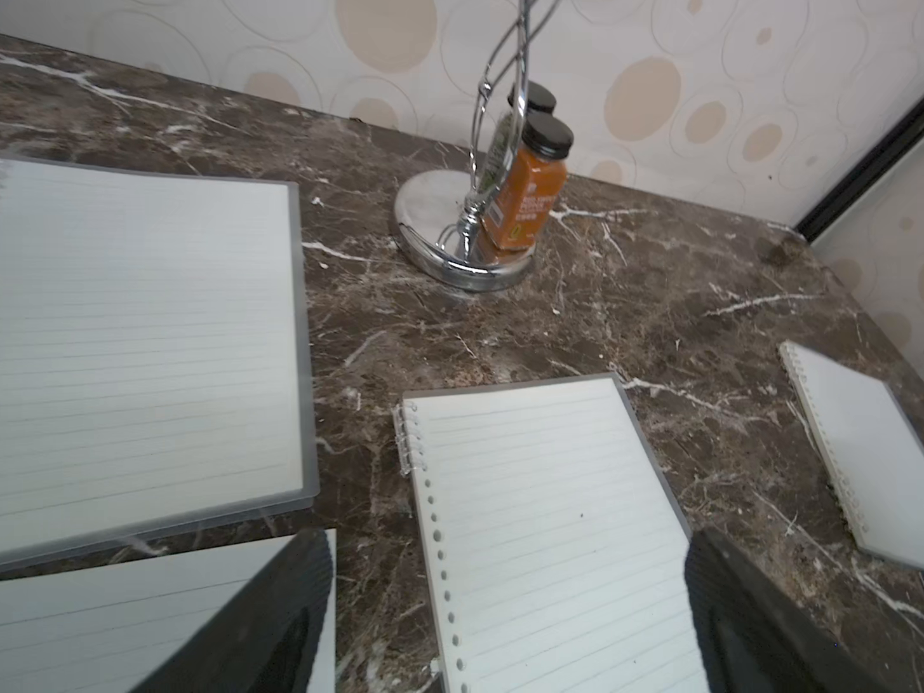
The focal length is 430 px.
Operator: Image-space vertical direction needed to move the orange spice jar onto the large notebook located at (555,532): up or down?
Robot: down
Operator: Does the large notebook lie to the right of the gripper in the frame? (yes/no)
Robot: Yes
